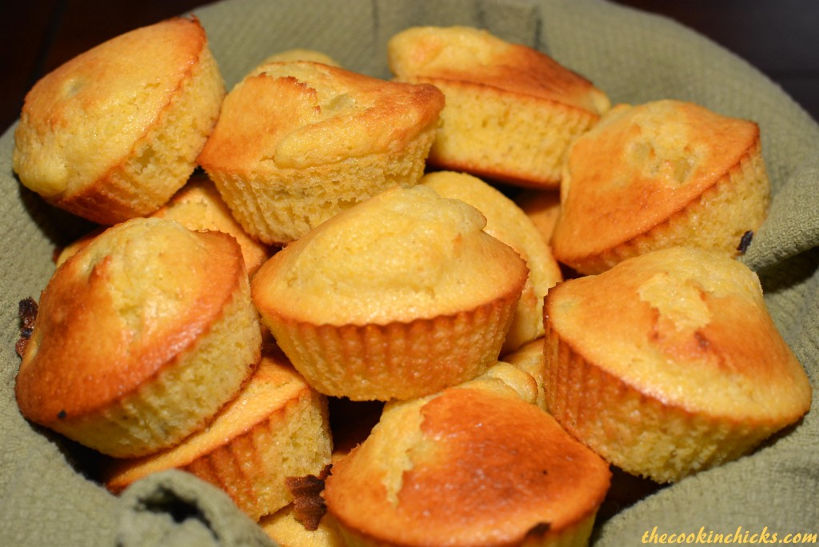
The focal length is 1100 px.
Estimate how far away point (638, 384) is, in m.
0.268
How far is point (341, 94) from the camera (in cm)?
32.5
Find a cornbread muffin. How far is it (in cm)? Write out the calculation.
Location: (391, 296)
Edge pixels: (264, 320), (526, 273)
Apparent size = √((526 − 264)² + (320 − 273)²) = 266 px
Physical size ≈ 7.0 cm
Depth = focal length × physical size / apparent size = 1100 × 7.0 / 266 = 28.9 cm
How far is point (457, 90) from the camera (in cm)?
35.4
